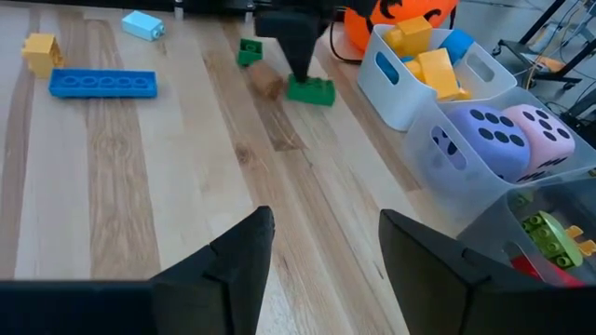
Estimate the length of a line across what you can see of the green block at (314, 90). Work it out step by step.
Physical span ≈ 6.1 cm
Endpoints: (289, 87), (334, 93)
Span in the image = √((334 − 289)² + (93 − 87)²) = 45 px
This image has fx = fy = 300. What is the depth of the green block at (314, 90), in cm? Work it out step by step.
Depth = focal length × physical span ÷ span in the image = 300 × 6.1 ÷ 45 = 40.7 cm
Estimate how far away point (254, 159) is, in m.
0.324
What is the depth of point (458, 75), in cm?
49.9
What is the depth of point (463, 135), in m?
0.317
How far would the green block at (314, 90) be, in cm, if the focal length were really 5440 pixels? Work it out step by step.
Depth = focal length × physical span ÷ span in the image = 5440 × 6.1 ÷ 45 = 737.4 cm
